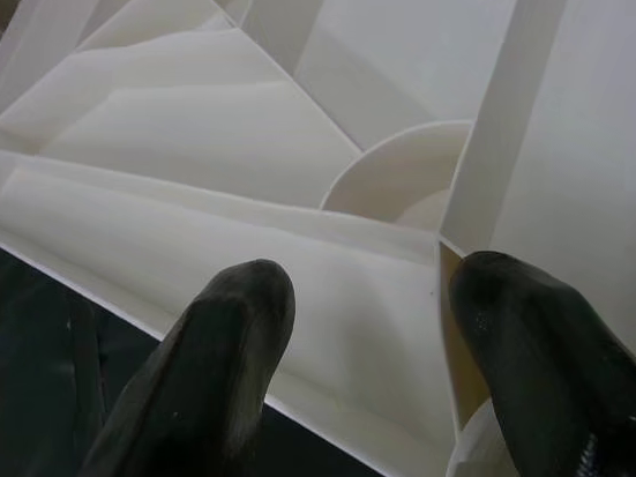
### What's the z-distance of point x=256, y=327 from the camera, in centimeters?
7.3 cm.

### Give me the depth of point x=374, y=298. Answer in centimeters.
14.4 cm.

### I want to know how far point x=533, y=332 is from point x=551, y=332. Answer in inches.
0.1 in.

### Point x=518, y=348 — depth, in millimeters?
70 mm.

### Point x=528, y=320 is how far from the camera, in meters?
0.069 m.

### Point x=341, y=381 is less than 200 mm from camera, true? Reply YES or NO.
YES.

